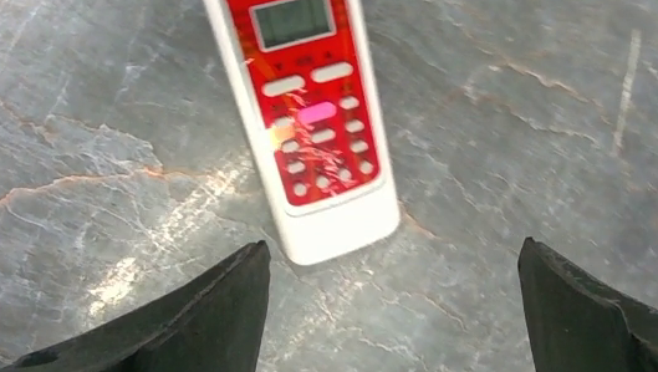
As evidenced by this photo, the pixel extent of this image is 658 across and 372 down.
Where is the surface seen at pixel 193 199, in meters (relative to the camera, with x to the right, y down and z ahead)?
(-0.054, 0.006, 0.227)

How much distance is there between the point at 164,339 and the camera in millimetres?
89

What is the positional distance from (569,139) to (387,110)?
10.9 centimetres

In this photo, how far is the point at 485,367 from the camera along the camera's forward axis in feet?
1.06

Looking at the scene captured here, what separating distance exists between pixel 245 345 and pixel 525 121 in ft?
0.62

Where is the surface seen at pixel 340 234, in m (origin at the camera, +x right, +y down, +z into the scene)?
(0.006, 0.021, 0.236)

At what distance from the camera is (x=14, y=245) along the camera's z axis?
215 mm

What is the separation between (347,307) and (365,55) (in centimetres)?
13.0

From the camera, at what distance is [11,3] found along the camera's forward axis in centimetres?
18.5

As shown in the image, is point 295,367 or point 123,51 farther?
point 295,367

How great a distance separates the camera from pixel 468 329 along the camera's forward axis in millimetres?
306

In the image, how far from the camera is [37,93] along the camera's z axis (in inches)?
7.75

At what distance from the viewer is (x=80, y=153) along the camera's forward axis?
0.21 meters

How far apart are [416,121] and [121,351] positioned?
181 millimetres

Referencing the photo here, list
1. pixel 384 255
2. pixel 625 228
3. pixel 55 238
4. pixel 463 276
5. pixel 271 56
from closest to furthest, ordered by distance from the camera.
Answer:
1. pixel 271 56
2. pixel 55 238
3. pixel 384 255
4. pixel 463 276
5. pixel 625 228

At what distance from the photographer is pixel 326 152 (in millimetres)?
216

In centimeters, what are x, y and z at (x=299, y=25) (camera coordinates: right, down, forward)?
(-1.0, -5.7, 19.4)

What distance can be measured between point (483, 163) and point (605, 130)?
0.258ft

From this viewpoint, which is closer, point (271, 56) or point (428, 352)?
point (271, 56)

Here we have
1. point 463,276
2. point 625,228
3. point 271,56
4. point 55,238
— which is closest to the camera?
point 271,56

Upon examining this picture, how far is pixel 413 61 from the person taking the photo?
0.23 m

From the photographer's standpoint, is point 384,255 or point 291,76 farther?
point 384,255

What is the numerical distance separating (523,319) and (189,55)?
0.24m
